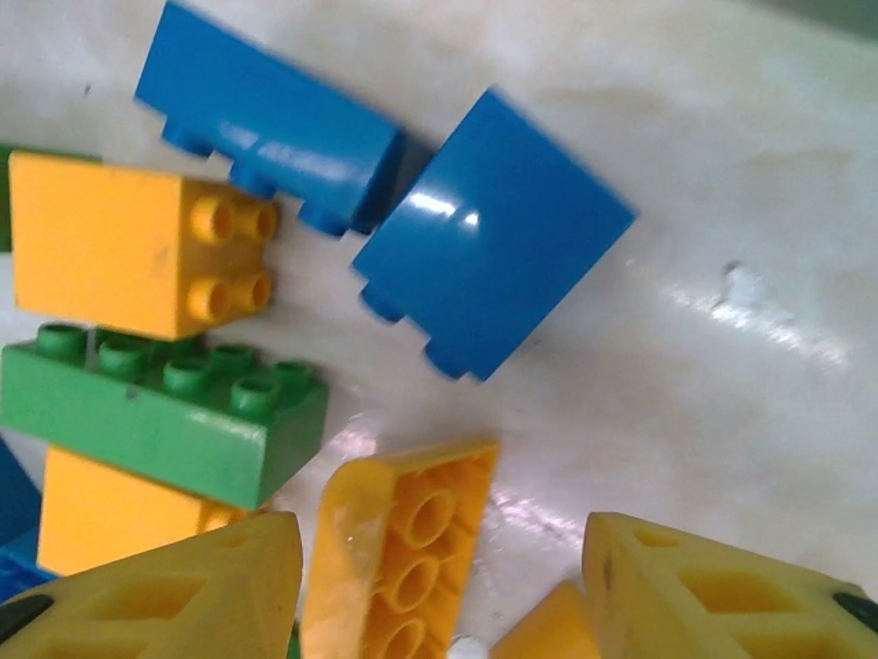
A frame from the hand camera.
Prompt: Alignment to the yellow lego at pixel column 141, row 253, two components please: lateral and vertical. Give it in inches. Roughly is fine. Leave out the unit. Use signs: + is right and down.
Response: -2, -2

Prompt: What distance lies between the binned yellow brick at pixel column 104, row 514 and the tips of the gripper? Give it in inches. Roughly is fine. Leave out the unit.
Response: 3

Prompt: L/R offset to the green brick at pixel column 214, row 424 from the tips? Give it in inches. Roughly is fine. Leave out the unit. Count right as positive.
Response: -2

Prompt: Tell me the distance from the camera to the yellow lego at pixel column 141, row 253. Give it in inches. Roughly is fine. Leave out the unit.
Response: 4

